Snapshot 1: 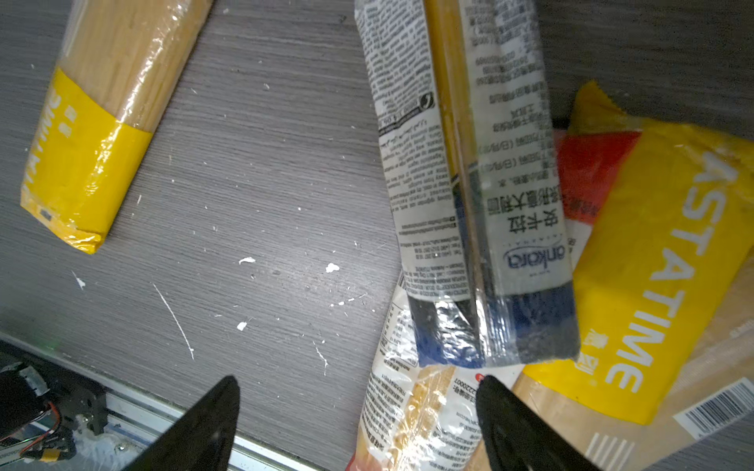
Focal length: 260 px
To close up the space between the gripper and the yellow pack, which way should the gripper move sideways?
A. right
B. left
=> A.
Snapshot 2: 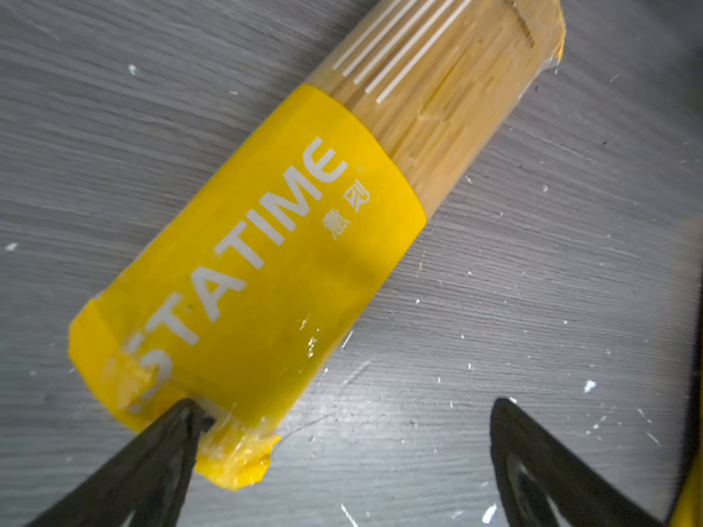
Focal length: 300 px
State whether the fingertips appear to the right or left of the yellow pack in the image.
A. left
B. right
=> B.
